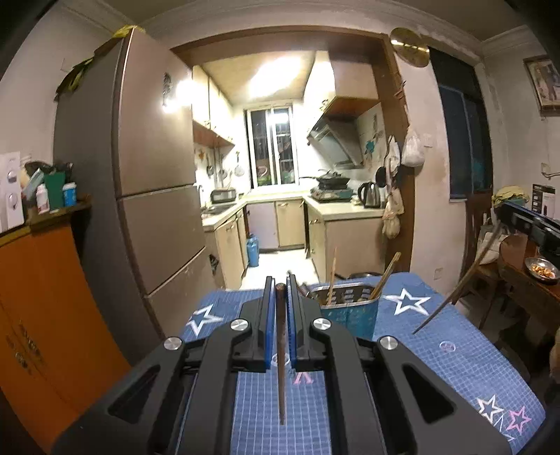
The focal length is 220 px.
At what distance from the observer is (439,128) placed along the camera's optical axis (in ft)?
3.57

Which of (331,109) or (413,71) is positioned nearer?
(413,71)

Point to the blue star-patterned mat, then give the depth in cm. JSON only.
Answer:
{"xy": [438, 350], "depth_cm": 32.9}

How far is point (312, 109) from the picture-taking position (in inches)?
89.13

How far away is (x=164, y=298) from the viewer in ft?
2.36

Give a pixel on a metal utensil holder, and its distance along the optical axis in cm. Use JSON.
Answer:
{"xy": [350, 312], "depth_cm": 37.1}

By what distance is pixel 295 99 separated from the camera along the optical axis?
9.785 ft

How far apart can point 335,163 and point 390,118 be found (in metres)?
1.39

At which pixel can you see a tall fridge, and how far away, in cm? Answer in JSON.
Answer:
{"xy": [154, 175], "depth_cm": 70.5}

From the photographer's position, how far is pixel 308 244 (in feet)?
9.58

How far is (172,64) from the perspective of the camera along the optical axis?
698mm

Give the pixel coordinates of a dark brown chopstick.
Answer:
[281,350]

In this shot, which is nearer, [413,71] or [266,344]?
[266,344]

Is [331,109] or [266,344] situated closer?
[266,344]

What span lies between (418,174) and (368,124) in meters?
0.80

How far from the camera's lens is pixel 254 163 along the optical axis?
11.061 ft

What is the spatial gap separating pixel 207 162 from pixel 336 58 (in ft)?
7.48

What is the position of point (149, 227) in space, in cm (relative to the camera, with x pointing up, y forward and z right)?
(1.5, 67.9, -47.8)

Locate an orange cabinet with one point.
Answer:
[46,298]

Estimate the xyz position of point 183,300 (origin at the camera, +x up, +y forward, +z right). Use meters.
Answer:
(-0.302, 0.845, -0.433)

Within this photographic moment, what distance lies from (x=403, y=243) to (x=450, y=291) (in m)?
0.78

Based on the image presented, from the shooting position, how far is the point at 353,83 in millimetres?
1278
